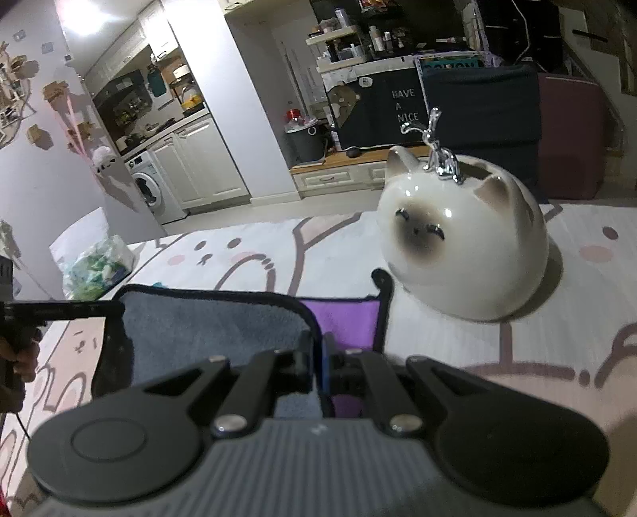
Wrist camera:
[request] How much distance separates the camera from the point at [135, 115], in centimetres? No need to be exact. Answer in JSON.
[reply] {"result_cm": 255}
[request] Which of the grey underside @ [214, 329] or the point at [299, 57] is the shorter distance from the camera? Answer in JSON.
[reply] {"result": "grey underside @ [214, 329]"}
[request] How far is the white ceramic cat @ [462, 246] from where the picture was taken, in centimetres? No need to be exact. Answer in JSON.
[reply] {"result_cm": 19}
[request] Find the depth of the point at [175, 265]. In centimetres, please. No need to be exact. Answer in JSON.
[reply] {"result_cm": 48}
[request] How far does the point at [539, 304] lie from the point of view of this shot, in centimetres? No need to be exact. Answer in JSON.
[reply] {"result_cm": 21}
